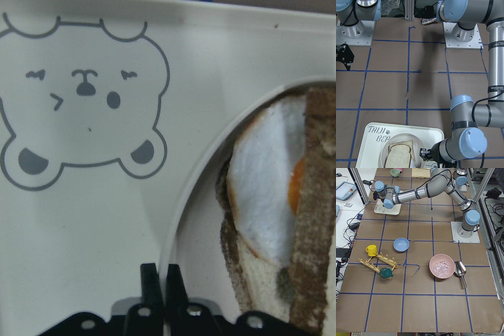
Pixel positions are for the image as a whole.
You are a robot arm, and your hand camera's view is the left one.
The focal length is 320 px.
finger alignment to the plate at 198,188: Right 2.4 cm and up 4.4 cm.
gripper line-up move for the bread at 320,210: Right 7.8 cm and up 3.8 cm.
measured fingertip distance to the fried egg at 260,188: 7.2 cm.
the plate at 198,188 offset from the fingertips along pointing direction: 2.8 cm.
